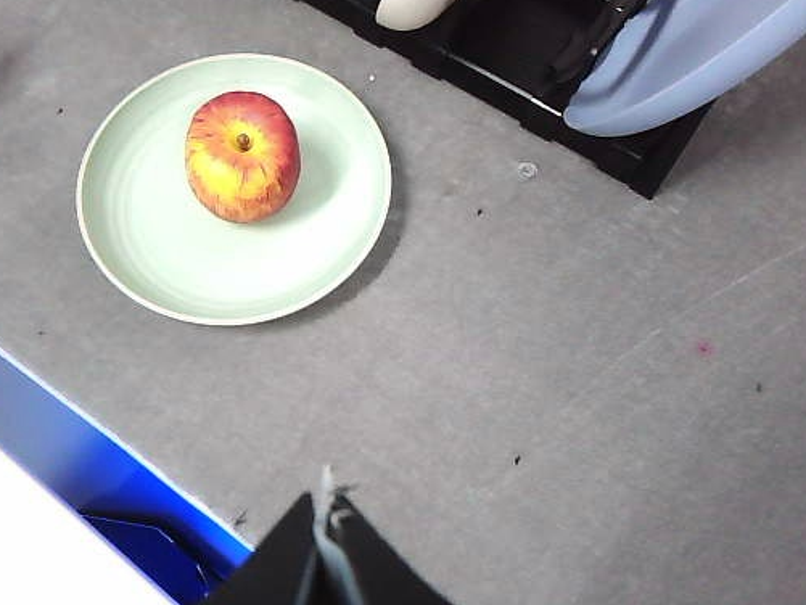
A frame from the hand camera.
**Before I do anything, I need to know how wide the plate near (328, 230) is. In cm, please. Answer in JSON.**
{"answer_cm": 19.8}

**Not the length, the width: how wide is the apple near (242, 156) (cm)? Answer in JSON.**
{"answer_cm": 6.6}

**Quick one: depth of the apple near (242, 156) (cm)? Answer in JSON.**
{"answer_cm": 41.6}

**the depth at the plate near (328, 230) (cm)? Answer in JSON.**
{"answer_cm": 46.3}

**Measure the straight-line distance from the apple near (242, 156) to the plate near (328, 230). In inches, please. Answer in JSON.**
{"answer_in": 3.0}

